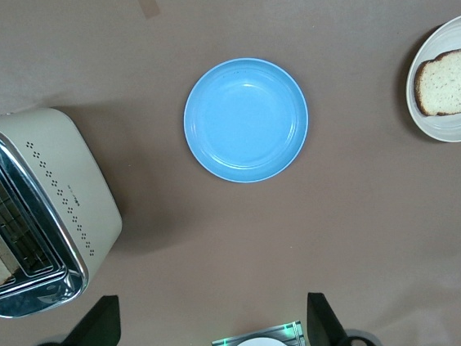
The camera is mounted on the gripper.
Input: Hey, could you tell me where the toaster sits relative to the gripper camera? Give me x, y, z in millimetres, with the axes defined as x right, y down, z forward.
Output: (-226, 17, 366)
